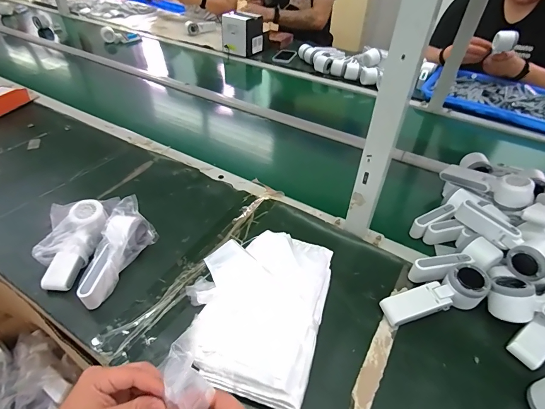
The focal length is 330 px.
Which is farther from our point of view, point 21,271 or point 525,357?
point 21,271

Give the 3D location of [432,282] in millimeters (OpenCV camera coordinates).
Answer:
(257, 125, 525)

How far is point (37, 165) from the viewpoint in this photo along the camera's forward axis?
2.546ft

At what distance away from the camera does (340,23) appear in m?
2.264

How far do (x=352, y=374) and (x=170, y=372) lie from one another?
255 millimetres

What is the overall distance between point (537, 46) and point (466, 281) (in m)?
1.310

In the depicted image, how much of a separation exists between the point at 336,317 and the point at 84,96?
1.525 metres

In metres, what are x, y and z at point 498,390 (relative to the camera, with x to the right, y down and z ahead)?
(0.301, 0.249, 0.437)

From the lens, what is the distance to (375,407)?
41.7 centimetres

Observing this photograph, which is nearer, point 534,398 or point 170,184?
point 534,398

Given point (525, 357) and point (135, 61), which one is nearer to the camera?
point (525, 357)

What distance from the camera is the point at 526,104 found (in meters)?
1.039

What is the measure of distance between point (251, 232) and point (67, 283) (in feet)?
1.024

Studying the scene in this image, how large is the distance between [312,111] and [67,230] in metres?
1.925

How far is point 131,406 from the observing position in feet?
1.028

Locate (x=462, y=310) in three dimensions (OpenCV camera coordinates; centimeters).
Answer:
(30.1, 16.8, 51.8)

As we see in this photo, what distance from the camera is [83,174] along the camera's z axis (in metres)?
0.760

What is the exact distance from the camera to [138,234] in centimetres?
57.7

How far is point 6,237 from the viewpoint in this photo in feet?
2.002

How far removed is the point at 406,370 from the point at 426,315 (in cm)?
9.1

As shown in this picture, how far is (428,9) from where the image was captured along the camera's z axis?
14.57 inches

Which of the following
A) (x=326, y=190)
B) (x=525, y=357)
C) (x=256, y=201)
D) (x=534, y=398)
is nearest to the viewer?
(x=534, y=398)

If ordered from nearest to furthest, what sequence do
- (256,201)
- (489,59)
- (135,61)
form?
(256,201)
(489,59)
(135,61)
